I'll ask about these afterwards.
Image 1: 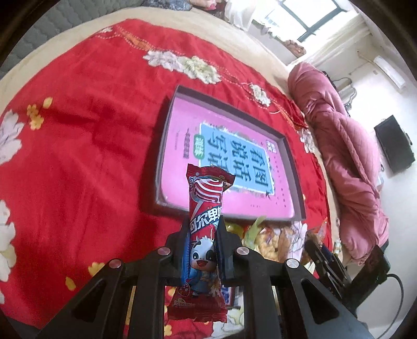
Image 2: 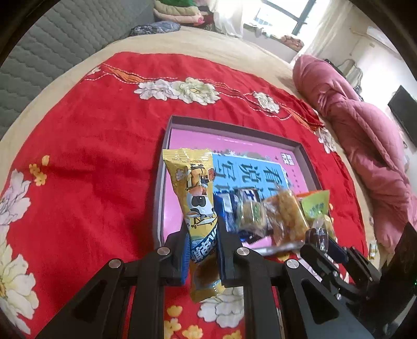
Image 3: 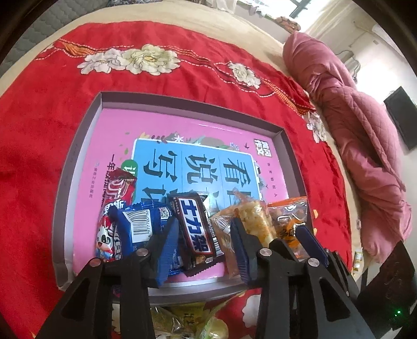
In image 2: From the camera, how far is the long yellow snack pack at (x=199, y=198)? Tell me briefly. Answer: Around 10.1 centimeters.
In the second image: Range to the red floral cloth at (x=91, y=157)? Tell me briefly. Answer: Approximately 19.0 centimeters.
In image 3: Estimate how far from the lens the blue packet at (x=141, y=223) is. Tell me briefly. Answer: About 11.0 centimeters.
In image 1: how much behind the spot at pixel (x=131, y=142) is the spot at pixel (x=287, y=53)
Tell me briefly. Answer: 166.7 centimeters, approximately.
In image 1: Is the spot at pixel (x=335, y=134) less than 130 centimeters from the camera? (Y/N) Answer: Y
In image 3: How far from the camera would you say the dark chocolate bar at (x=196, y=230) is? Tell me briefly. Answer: Depth: 14.1 centimeters.
